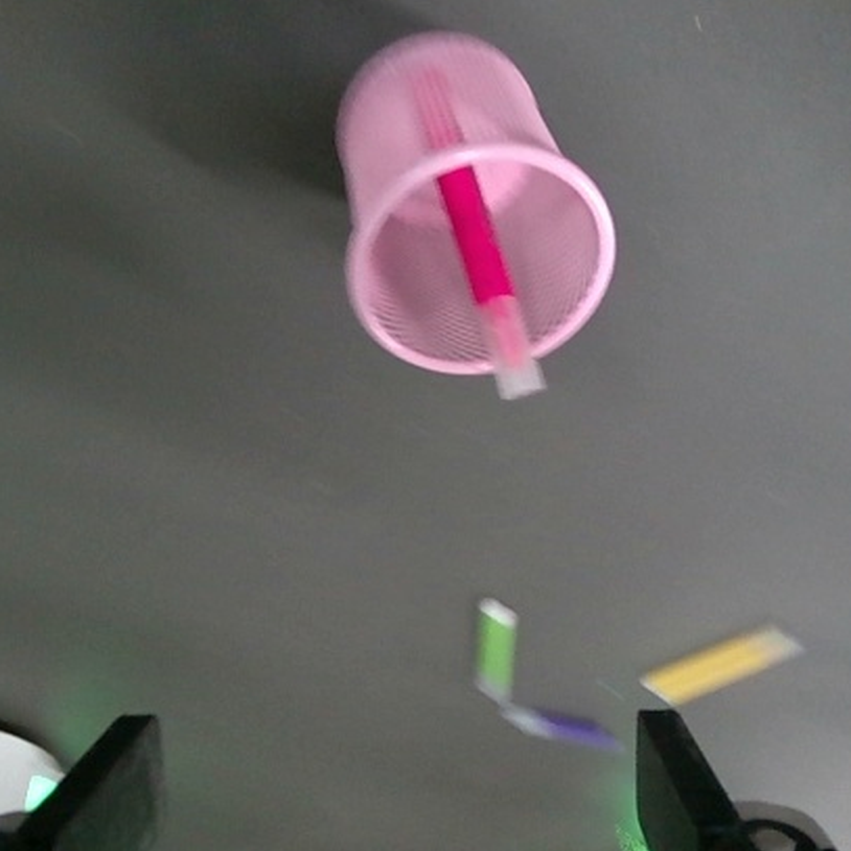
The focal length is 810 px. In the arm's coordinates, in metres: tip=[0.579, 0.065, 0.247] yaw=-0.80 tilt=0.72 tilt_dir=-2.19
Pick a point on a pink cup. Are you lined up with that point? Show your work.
Pink cup: at (408, 281)
Spot straight below the gripper: (329, 181)
Gap right in the image: about 0.025 m
Gap up in the image: about -0.013 m
Image right, in the arm's axes = (cos(yaw), sin(yaw)) = (cos(-0.80), sin(-0.80)) = (0.697, -0.717)
Image up, in the arm's axes = (-sin(yaw), cos(yaw)) = (0.717, 0.697)
Move = gap right * image right + gap up * image up = 0.025 * (0.697, -0.717) + (-0.013) * (0.717, 0.697) = (0.008, -0.027) m
Target = tip + move = (0.579, 0.065) + (0.008, -0.027) = (0.587, 0.038) m
Distance to move = sqrt(0.008^2 + (-0.027)^2) = 0.028 m
Lined up (within 0.02 m)? 0.028 >= 0.02, so no
